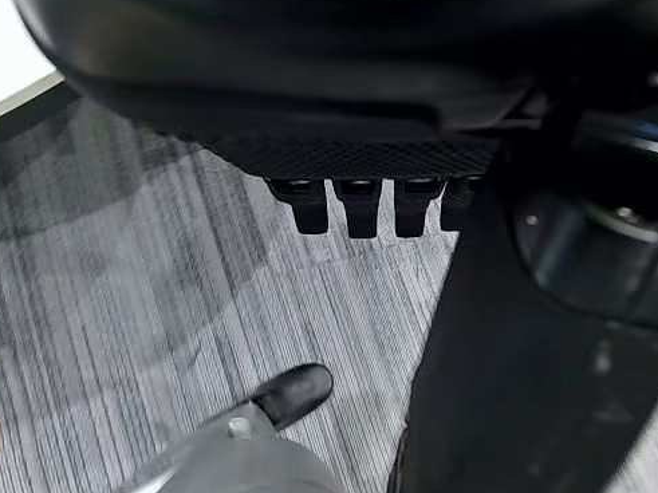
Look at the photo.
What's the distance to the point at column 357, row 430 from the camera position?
0.596 metres

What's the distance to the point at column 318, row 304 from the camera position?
0.650 metres

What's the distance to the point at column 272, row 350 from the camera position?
0.617 metres

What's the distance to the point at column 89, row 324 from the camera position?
0.596 metres

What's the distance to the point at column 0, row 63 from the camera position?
0.285 metres

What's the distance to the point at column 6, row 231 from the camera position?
0.617 metres

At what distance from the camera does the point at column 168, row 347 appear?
0.601 metres

